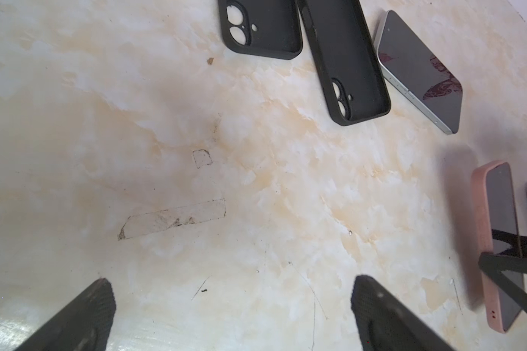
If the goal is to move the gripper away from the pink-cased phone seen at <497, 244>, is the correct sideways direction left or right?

Left

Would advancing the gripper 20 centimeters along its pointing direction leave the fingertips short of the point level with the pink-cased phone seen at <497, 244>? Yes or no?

No

